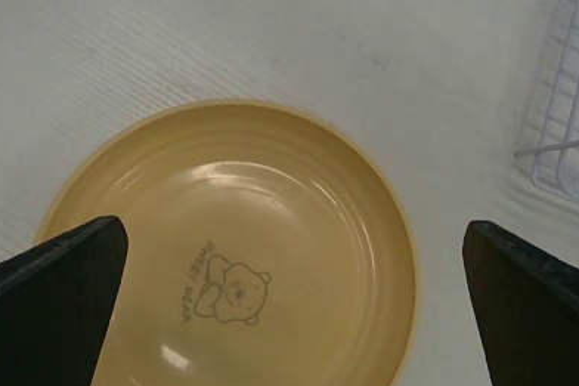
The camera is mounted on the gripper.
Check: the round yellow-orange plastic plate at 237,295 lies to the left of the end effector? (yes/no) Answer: yes
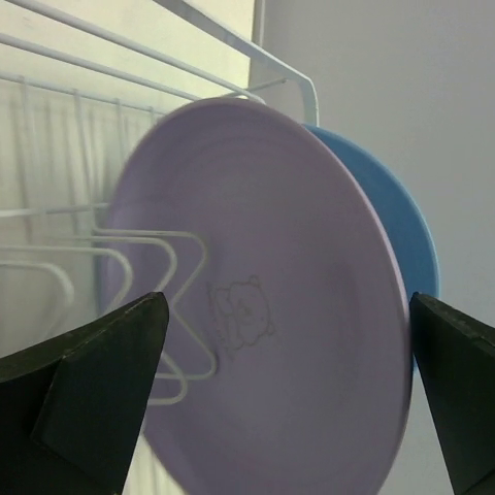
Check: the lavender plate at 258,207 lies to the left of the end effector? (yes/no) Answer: yes
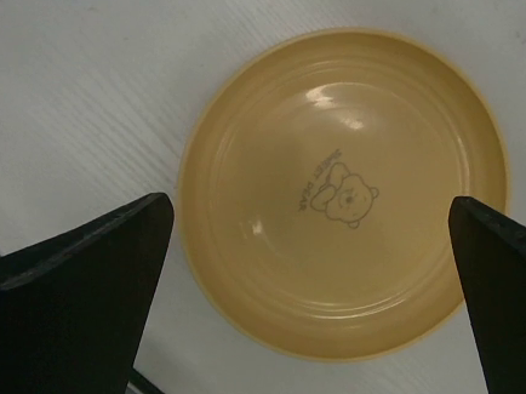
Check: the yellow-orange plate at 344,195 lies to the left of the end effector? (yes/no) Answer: no
